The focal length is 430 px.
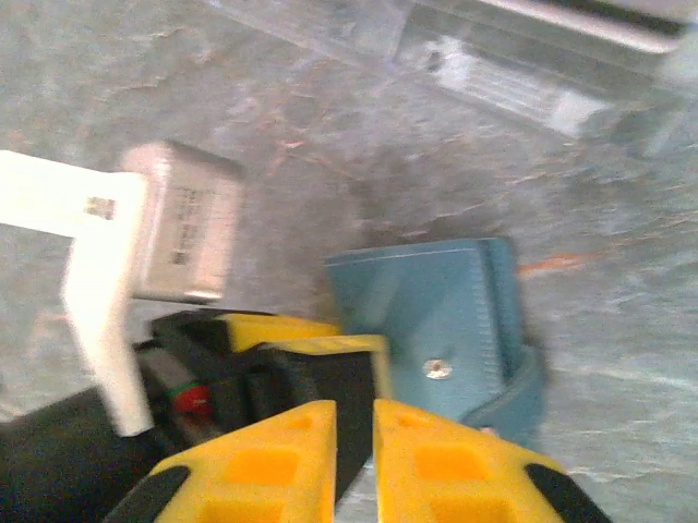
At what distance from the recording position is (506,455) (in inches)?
2.61

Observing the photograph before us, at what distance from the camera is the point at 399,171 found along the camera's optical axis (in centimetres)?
17.5

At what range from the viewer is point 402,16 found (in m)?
0.160

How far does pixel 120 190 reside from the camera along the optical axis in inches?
4.17

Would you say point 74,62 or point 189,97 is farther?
point 74,62

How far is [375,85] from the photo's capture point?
0.565 feet

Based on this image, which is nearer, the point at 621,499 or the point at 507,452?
the point at 507,452

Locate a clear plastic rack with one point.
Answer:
[491,55]

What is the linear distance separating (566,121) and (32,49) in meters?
0.346

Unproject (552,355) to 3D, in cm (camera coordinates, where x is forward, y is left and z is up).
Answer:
(16.1, -7.6, -3.7)

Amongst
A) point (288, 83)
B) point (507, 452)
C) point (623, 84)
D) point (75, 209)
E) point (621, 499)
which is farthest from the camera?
point (288, 83)

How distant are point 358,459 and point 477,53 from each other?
0.148 meters

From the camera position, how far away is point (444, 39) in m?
0.155

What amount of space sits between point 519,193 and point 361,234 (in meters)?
0.069

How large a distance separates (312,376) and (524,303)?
0.282 ft

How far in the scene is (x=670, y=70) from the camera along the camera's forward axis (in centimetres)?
12.4

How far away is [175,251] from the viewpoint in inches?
4.33

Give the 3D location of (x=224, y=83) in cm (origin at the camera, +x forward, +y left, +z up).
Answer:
(21.3, 6.5, 8.8)
